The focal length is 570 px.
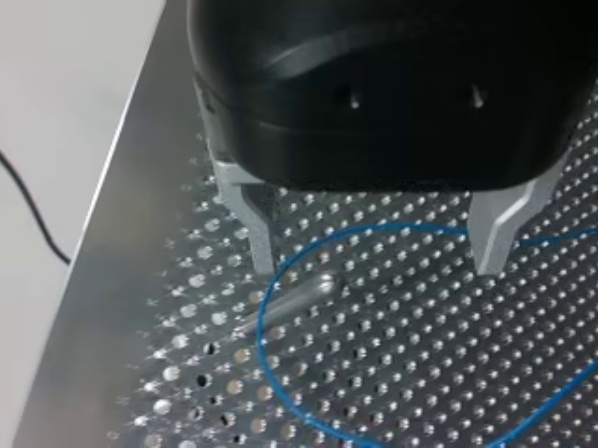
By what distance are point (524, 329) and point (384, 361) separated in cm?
12.7

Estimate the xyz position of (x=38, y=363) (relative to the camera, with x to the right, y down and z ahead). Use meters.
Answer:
(-0.149, 0.080, 0.334)

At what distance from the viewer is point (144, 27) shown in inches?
16.23

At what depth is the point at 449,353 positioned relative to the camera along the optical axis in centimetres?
41.3

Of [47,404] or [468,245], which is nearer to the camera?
[47,404]

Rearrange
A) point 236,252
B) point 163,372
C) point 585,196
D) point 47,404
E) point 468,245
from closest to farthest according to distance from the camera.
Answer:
point 47,404 < point 163,372 < point 236,252 < point 468,245 < point 585,196

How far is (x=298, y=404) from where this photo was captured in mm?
369

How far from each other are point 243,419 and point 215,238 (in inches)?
4.66

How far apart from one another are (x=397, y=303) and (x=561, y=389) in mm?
159

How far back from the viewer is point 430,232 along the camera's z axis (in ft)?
1.43

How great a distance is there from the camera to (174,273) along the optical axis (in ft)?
1.21

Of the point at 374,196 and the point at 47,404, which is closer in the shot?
the point at 47,404

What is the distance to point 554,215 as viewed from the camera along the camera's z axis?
48.6 centimetres

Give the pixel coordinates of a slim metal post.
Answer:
(301, 297)

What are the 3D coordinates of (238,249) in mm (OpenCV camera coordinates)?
(-41, 17, 386)

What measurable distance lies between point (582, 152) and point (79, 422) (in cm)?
46.6

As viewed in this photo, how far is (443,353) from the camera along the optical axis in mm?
411

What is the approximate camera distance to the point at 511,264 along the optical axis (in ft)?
1.50
